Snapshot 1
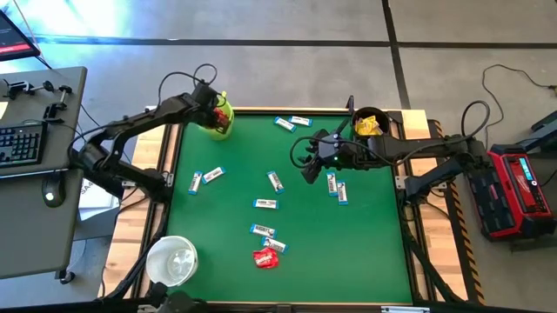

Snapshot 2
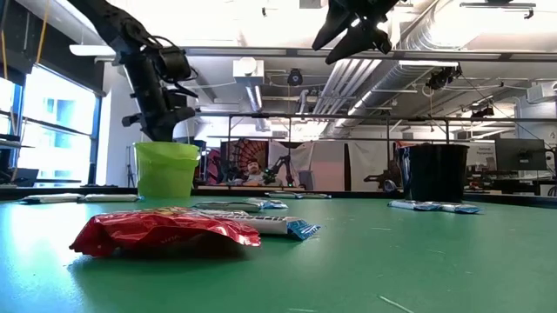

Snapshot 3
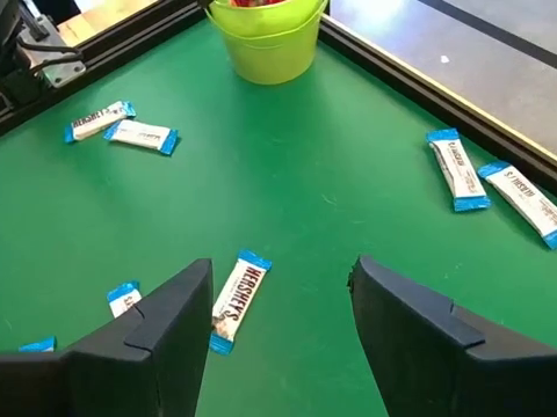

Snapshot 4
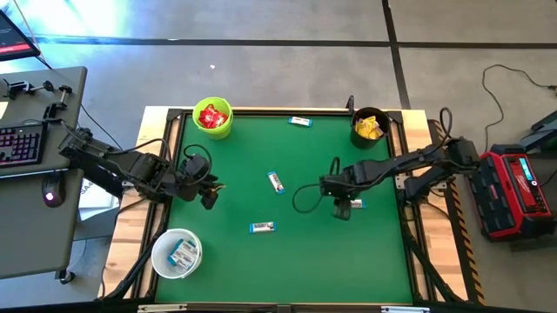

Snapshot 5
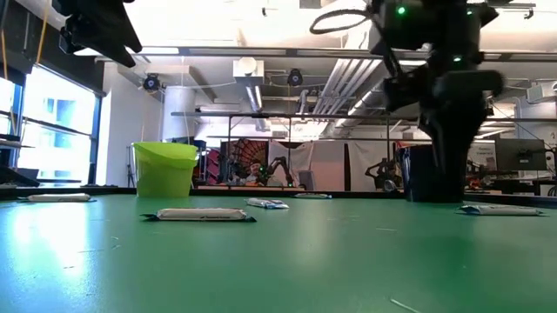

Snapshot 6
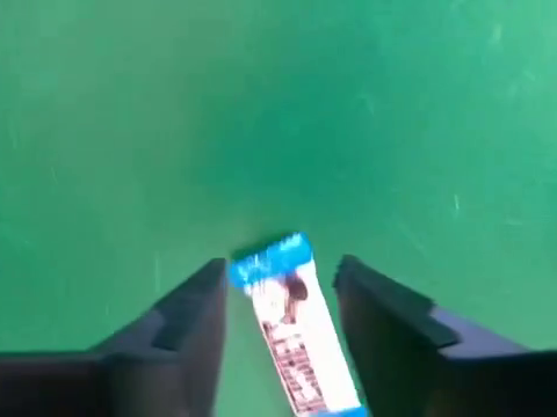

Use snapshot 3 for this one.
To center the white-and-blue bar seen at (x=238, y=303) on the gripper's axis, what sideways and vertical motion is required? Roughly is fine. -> 2 cm to the left and 14 cm down
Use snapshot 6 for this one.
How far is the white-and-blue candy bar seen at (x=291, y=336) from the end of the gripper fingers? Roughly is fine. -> about 6 cm
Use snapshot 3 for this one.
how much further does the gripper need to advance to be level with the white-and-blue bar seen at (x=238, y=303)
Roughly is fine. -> about 19 cm
